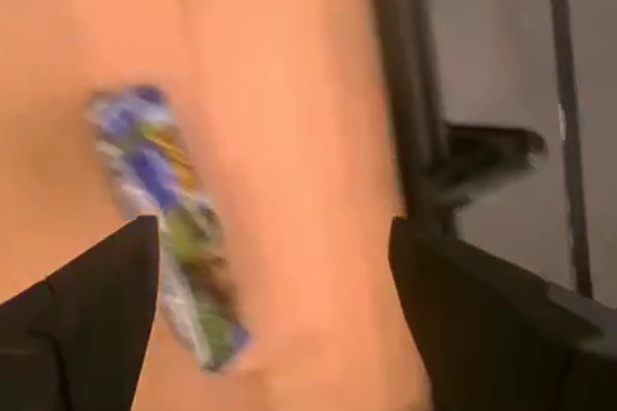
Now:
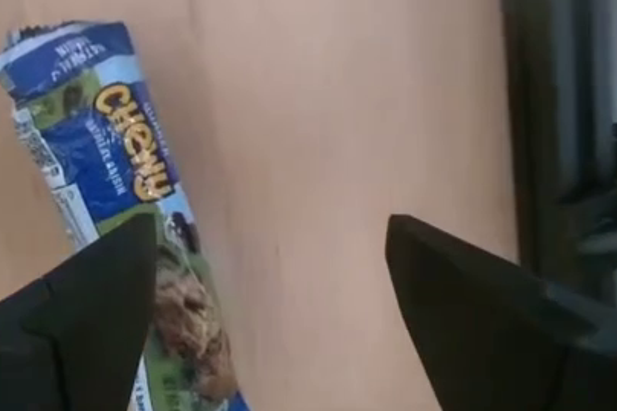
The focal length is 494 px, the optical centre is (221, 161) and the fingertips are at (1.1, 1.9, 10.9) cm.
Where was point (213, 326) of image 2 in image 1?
[229, 275]
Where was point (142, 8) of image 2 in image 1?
[166, 72]
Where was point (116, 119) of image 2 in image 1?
[162, 147]
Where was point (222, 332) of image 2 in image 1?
[234, 278]
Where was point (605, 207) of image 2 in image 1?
[449, 175]
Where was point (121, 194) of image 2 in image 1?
[170, 195]
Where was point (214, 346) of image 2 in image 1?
[231, 287]
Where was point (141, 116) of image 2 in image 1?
[176, 145]
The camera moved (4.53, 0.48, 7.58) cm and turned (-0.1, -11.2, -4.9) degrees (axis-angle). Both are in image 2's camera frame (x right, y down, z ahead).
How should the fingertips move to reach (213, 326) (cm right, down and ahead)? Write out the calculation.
Match in image 1: (229, 275)
Lens distortion: small
Without the rotation = (229, 275) rotated by (0.1, 11.2, 4.9) degrees = (317, 281)
Shift in x = 317 - 213 = 104 px
Pixels from centre = 317 - 221 = 96 px
Depth = (focal length * move right - pixels from centre * move ahead) / shift = (494 * 4.53 - 96 * 7.58) / 104 = (2237.82 - 727.68) / 104 = 1510.14 / 104 = 14.5 cm
Right of the camera = (x - centre x) * depth / focal length = (213 - 221) * 14.5 / 494 = -0.2 cm
Down from the camera = (y - centre y) * depth / focal length = (326 - 161) * 14.5 / 494 = 4.8 cm
Offset = (right, down, depth) - fingertips = (-0.2, 4.8, 14.5) - (1.1, 1.9, 10.9) = (-1.3, 2.9, 3.6) cm
Would the fingertips close on that exact spot? no
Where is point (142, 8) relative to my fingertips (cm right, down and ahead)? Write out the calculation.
Match in image 1: (166, 72)
Lens distortion: small
Without the rotation = (166, 72) rotated by (0.1, 11.2, 4.9) degrees = (271, 71)
Shift in x = 271 - 142 = 129 px
Pixels from centre = 271 - 221 = 50 px
Depth = (focal length * move right - pixels from centre * move ahead) / shift = (494 * 4.53 - 50 * 7.58) / 129 = (2237.82 - 379) / 129 = 1858.82 / 129 = 14.4 cm
Right of the camera = (x - centre x) * depth / focal length = (142 - 221) * 14.4 / 494 = -2.3 cm
Down from the camera = (y - centre y) * depth / focal length = (8 - 161) * 14.4 / 494 = -4.5 cm
Offset = (right, down, depth) - fingertips = (-2.3, -4.5, 14.4) - (1.1, 1.9, 10.9) = (-3.4, -6.4, 3.5) cm
Would the fingertips close on that exact spot? no
